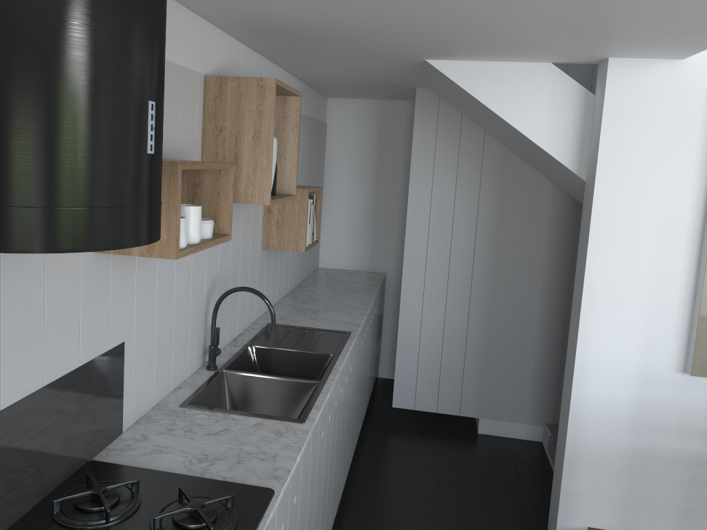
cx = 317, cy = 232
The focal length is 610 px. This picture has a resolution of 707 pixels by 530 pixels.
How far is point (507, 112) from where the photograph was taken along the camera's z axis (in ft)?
9.52

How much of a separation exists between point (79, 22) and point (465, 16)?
4.91 ft

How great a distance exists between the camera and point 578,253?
2.89 metres

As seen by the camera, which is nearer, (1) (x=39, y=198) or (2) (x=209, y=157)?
(1) (x=39, y=198)

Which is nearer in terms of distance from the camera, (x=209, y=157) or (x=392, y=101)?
(x=209, y=157)

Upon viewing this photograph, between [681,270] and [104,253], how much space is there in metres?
2.40

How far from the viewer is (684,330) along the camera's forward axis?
270 cm

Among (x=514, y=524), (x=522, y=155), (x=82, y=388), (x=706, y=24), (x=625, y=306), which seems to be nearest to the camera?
(x=82, y=388)

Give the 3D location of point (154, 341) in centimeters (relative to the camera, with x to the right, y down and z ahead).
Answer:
(-56, 38, 210)

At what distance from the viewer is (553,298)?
396 cm

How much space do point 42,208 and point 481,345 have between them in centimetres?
358

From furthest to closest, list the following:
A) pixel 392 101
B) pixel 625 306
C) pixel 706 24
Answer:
pixel 392 101 → pixel 625 306 → pixel 706 24

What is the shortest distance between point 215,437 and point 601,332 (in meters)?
1.83

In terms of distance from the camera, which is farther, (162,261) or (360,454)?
(360,454)

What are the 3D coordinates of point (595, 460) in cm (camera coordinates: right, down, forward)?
(129, 106, 283)

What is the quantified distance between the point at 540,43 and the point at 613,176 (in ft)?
2.30

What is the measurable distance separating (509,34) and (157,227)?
1.73 m

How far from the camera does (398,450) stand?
12.5 ft

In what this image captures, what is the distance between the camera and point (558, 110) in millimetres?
2857

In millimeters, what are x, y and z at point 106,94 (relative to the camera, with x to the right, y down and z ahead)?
(-334, -217, 960)

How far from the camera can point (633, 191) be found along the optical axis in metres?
2.68

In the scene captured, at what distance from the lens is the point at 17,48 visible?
0.89 m

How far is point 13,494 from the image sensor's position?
142 cm
